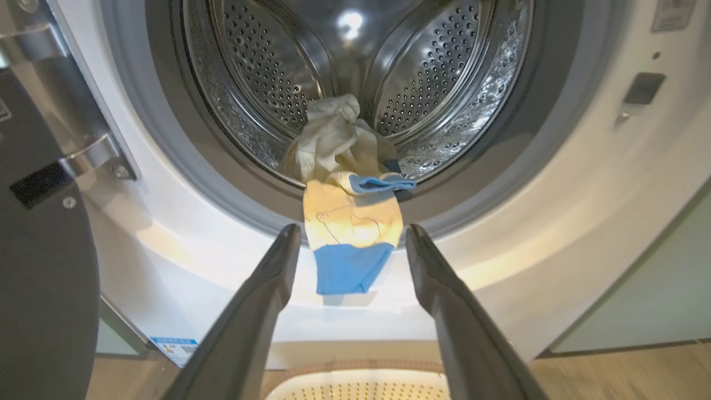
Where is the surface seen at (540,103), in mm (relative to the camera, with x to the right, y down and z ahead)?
(144, -72, 204)

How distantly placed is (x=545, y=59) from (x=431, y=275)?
212mm

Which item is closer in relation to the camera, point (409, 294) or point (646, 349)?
point (409, 294)

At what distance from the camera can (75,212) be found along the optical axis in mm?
182

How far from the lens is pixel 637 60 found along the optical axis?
170mm

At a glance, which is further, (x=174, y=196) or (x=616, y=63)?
(x=174, y=196)

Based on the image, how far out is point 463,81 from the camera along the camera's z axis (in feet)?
1.656

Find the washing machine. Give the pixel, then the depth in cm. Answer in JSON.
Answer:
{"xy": [556, 221], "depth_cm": 25.7}

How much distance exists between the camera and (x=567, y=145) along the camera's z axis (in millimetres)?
212

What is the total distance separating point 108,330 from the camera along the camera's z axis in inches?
14.39

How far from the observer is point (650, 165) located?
203 mm

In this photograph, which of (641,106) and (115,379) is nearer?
(641,106)

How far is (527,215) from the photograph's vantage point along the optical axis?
257 millimetres

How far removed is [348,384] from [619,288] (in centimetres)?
36.3

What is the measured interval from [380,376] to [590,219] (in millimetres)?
308

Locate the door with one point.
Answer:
(39,266)

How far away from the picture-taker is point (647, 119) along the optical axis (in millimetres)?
193

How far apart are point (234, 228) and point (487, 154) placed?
0.255m

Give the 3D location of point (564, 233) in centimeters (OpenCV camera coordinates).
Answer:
(20.3, 3.6, 25.5)

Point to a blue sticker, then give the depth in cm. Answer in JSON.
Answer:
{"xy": [175, 346], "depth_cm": 39.9}
